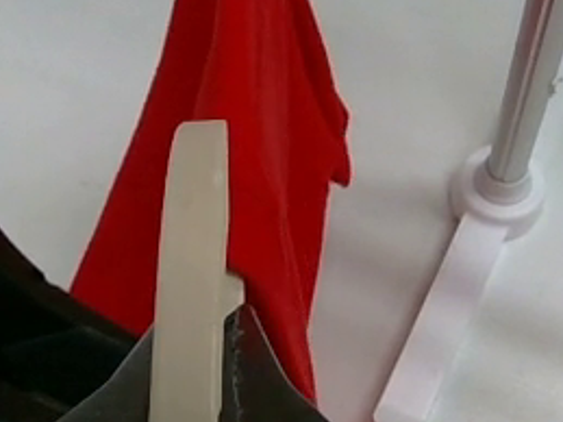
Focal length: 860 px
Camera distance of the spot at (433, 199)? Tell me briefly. About 23 inches from the camera.
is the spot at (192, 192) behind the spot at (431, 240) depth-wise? no
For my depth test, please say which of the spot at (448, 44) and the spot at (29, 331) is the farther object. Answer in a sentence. The spot at (448, 44) is more distant.
